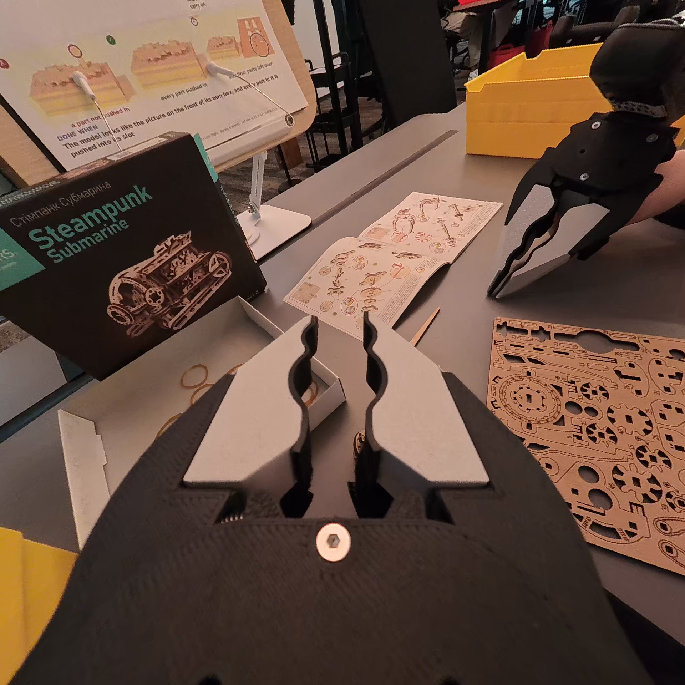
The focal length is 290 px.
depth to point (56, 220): 7.9 inches.
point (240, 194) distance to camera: 106.7 inches.
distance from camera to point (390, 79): 32.5 inches.
